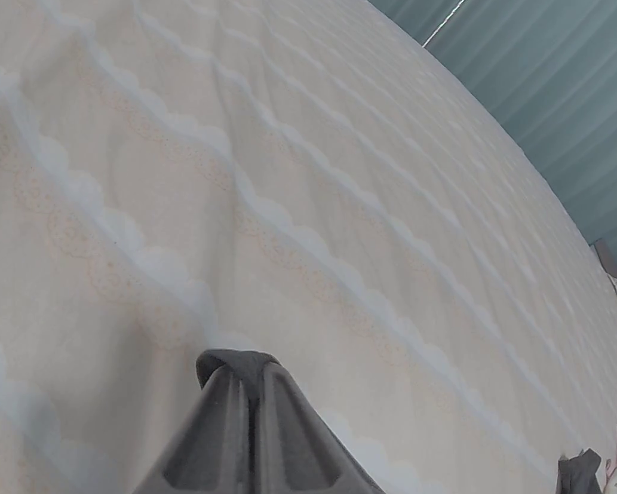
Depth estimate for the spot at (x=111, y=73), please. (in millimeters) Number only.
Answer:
157
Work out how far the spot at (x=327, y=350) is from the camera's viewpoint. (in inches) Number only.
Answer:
6.2
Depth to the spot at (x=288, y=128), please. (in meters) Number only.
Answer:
0.231
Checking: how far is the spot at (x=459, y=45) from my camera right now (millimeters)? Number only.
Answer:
1083
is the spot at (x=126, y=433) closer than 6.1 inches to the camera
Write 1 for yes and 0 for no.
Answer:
1
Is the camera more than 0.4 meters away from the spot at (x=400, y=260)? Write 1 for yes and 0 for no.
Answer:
0
